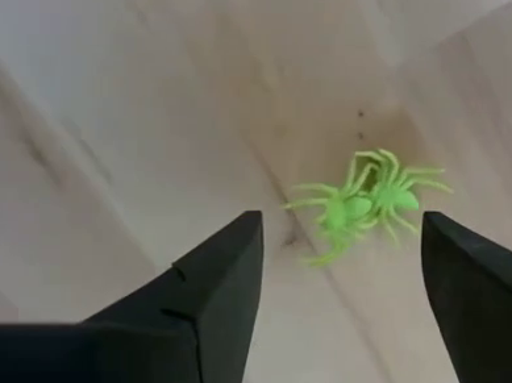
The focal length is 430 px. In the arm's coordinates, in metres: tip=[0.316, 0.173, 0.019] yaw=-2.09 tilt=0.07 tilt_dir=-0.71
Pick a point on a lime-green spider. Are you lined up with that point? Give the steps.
Lime-green spider: at (396, 179)
Where the gripper would land: (346, 206)
Offset right in the image ≈ 0.015 m
Offset up in the image ≈ 0.008 m
Image right, in the arm's axes = (cos(yaw), sin(yaw)) = (cos(-2.09), sin(-2.09)) = (-0.496, -0.868)
Image up, in the arm's axes = (-sin(yaw), cos(yaw)) = (0.868, -0.496)
Move = offset right × image right + offset up × image up = 0.015 × (-0.496, -0.868) + 0.008 × (0.868, -0.496) = (0.000, -0.017) m
Goal = tip + move = (0.316, 0.173) + (0.000, -0.017) = (0.316, 0.156) m
Length of the move = √(0.000² + (-0.017)²) = 0.017 m
Lined up (within 0.02 m)? 0.017 < 0.02, so yes
